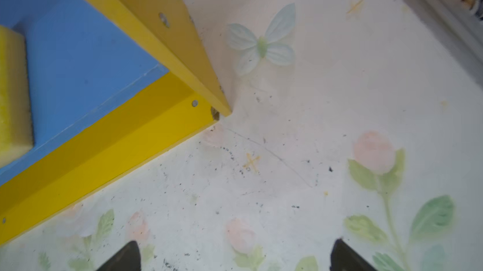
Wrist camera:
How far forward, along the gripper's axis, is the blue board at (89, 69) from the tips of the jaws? 11.0 centimeters
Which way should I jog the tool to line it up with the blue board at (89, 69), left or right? left
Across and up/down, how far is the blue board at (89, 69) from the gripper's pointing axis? 12.0 centimeters to the left, 6.5 centimeters up
